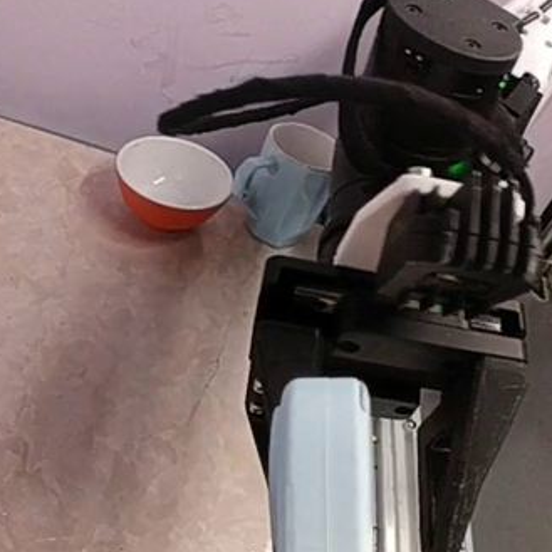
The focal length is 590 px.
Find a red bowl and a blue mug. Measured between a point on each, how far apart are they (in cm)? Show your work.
Red bowl: pixel (173, 182), depth ≈ 58.1 cm
Blue mug: pixel (282, 185), depth ≈ 55.2 cm
Difference across the image ≈ 11.2 cm
Depth difference = 58.1 − 55.2 = 2.9 cm
Distance = √(difference across the image² + depth difference²) = √(11.2² + 2.9²) = 11.6 cm
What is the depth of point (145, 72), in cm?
65.0
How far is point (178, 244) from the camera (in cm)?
56.5
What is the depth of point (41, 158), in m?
0.578
